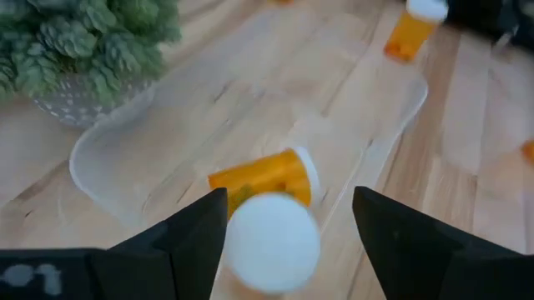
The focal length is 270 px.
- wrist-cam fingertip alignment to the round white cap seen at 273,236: left 0.8 centimetres / down 2.4 centimetres
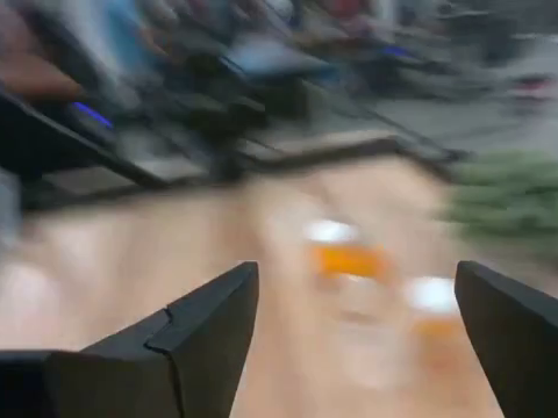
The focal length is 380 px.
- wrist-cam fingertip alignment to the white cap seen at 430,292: right 7.9 centimetres / down 11.8 centimetres
